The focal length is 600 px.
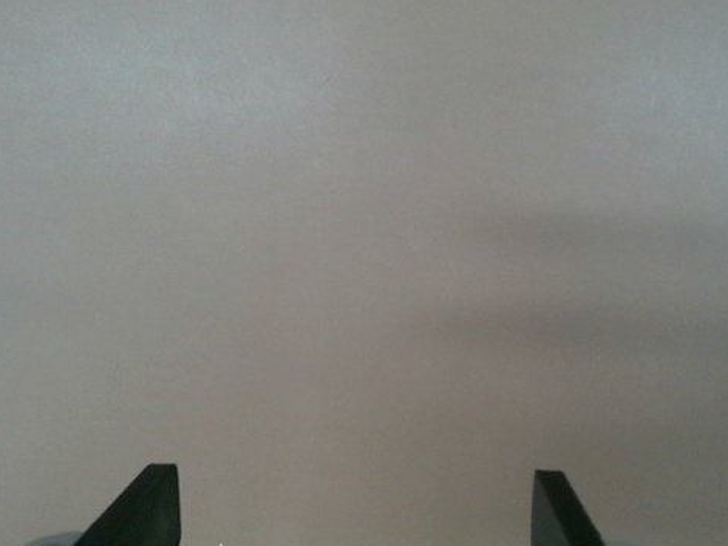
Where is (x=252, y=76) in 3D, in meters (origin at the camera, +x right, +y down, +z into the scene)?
(-0.103, -0.183, 0.566)

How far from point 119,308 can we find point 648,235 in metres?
0.536

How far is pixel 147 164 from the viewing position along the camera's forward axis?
58.7 cm

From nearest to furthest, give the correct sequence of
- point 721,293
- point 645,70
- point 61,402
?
point 645,70 < point 721,293 < point 61,402

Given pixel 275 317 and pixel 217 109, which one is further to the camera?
pixel 275 317

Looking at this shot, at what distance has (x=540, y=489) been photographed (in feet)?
0.461

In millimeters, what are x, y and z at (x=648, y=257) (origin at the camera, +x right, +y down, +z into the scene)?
(285, -15, 584)

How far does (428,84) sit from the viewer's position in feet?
1.838

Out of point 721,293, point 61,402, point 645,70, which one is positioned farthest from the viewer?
point 61,402

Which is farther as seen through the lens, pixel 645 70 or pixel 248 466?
pixel 248 466

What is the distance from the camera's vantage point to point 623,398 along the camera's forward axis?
0.615m

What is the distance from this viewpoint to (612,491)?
63.6 centimetres

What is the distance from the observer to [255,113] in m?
0.573

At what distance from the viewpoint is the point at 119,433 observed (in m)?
0.646

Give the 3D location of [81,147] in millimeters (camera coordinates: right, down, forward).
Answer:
(-270, -120, 586)

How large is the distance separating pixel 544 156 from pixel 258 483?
0.452 meters

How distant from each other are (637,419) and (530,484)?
133mm

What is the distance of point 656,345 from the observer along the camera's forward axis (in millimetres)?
602

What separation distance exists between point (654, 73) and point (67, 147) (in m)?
0.563

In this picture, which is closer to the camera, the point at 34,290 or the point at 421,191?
the point at 421,191

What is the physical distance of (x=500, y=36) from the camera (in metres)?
0.549

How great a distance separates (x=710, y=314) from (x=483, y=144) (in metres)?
0.293

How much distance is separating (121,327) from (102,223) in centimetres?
10.6
